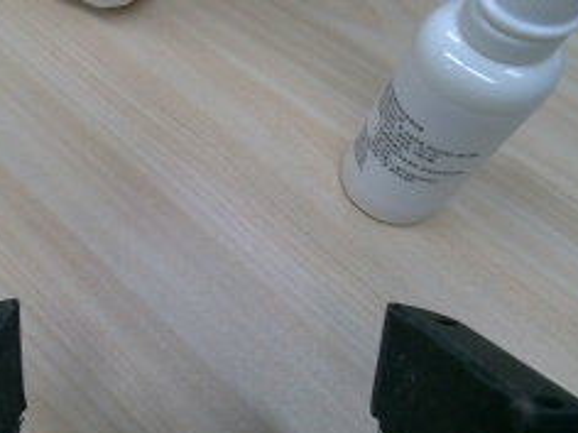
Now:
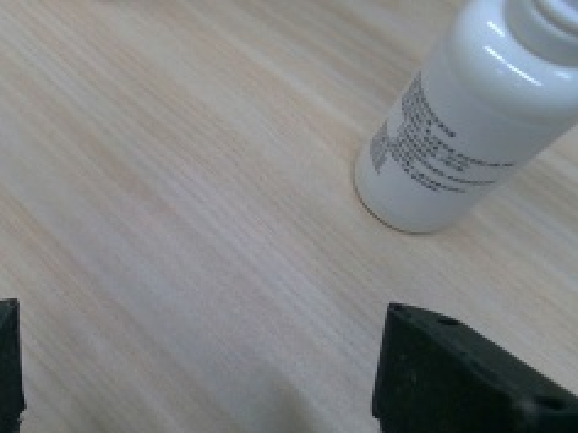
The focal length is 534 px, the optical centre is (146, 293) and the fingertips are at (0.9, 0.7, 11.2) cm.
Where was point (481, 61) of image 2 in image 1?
[442, 65]
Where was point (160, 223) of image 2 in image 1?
[166, 218]
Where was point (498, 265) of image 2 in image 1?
[475, 252]
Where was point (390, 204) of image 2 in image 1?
[374, 198]
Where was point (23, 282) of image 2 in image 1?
[42, 269]
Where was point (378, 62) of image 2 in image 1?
[361, 74]
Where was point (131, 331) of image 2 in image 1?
[139, 314]
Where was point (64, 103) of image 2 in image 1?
[79, 114]
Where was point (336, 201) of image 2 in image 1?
[326, 197]
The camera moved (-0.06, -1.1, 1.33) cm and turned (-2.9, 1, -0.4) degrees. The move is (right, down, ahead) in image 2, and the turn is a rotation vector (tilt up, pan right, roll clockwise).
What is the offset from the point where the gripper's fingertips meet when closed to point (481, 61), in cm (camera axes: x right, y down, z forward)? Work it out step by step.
In image 1: (442, 65)
Lens distortion: small
With the camera's turn undone = (442, 65) rotated by (2.9, -1, 0.4) degrees = (438, 37)
Parallax in x = 438 - 481 = -43 px
Pixels from centre = 438 - 146 = 292 px
Depth = (focal length × move right - pixels from centre × move ahead) / parallax = (534 × (-0.06) - 292 × 1.33) / (-43) = (-32.04 - 388.36) / (-43) = -420.4 / (-43) = 9.8 cm
Right of the camera = (x - centre x) × depth / focal length = (481 - 146) × 9.8 / 534 = 6.1 cm
Down from the camera = (y - centre y) × depth / focal length = (61 - 293) × 9.8 / 534 = -4.3 cm
Offset = (right, down, depth) - fingertips = (6.1, -4.3, 9.8) - (0.9, 0.7, 11.2) = (5.2, -5.0, -1.4) cm
Would the fingertips close on that exact spot? no
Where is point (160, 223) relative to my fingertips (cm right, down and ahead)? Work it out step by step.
In image 1: (166, 218)
Lens distortion: small
With the camera's turn undone = (166, 218) rotated by (2.9, -1, 0.4) degrees = (157, 190)
Parallax in y = 190 - 223 = -33 px
Pixels from centre = 190 - 293 = -103 px
Depth = (focal length × move down - pixels from centre × move ahead) / parallax = (534 × (-1.1) - (-103) × 1.33) / (-33) = (-587.4 - (-136.99)) / (-33) = -450.41 / (-33) = 13.6 cm
Right of the camera = (x - centre x) × depth / focal length = (160 - 146) × 13.6 / 534 = 0.4 cm
Down from the camera = (y - centre y) × depth / focal length = (223 - 293) × 13.6 / 534 = -1.8 cm
Offset = (right, down, depth) - fingertips = (0.4, -1.8, 13.6) - (0.9, 0.7, 11.2) = (-0.5, -2.5, 2.4) cm
Would the fingertips close on that exact spot? no
